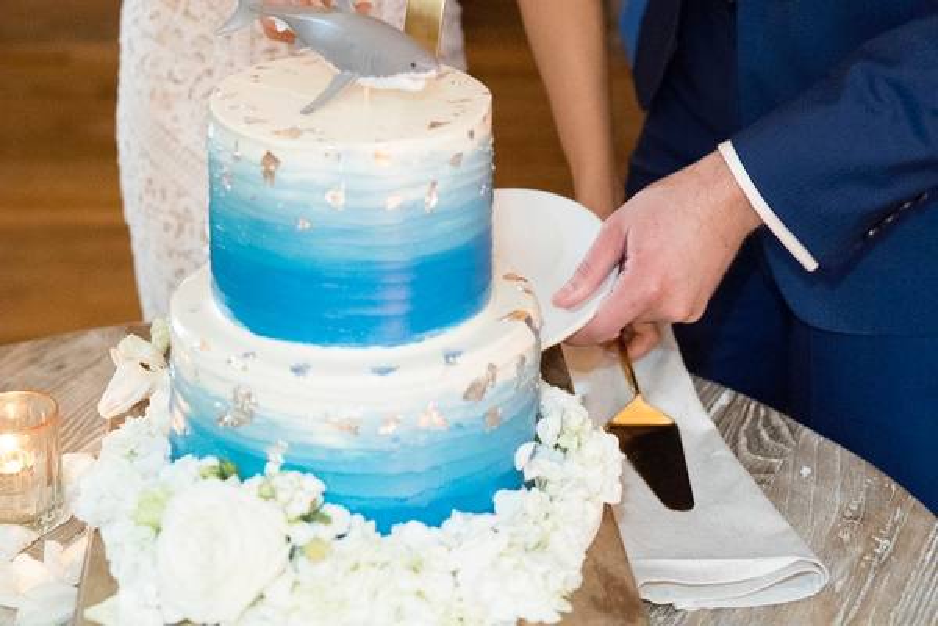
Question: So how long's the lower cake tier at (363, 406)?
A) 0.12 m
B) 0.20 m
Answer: B

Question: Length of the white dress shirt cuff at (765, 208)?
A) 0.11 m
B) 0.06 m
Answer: A

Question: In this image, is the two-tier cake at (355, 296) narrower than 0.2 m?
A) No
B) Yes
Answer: A

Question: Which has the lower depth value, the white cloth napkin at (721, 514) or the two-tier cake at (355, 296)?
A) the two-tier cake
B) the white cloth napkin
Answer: A

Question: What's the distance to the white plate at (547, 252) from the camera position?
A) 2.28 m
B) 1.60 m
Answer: B

